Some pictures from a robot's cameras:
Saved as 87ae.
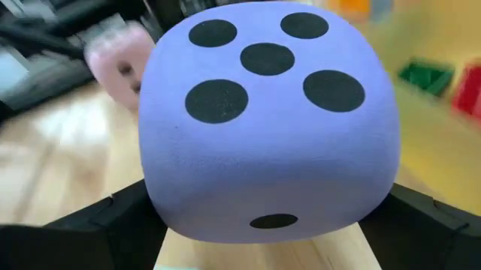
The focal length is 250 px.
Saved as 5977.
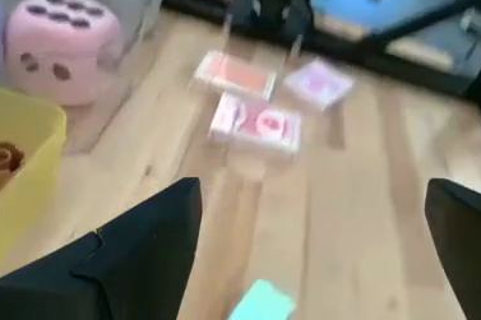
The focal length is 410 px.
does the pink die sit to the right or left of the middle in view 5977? left
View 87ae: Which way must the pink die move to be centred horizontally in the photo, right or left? right
